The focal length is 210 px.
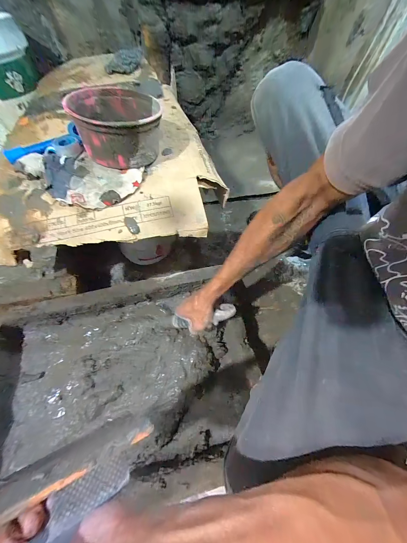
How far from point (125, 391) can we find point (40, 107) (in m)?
0.722

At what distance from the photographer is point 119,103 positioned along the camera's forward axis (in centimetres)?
42.3

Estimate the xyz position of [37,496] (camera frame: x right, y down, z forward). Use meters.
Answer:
(-0.089, 0.120, 0.111)

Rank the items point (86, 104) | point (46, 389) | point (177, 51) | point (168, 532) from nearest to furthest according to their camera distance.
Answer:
point (168, 532), point (86, 104), point (46, 389), point (177, 51)

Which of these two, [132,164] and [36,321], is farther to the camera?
[36,321]

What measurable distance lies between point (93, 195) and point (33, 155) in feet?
0.502

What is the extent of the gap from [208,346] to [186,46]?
991 millimetres

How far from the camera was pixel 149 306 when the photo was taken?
0.600 metres

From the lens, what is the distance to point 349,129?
8.85 inches

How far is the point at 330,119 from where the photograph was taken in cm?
34.2

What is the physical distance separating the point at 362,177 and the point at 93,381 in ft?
2.041

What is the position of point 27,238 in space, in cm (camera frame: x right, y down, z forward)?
(-29.2, -5.6, 34.3)

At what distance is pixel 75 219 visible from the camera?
0.362m

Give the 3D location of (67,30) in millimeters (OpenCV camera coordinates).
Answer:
(-447, -792, 679)

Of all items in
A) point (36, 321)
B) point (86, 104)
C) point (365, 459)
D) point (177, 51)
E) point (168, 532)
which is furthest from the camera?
point (177, 51)

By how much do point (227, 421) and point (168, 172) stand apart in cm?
57.2

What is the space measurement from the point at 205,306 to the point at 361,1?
997 mm

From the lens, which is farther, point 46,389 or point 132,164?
point 46,389

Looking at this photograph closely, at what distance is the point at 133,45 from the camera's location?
2.322 feet

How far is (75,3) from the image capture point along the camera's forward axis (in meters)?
0.618

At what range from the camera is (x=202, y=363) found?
0.499 meters

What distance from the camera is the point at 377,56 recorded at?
1.901 feet

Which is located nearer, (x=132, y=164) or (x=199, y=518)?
(x=199, y=518)
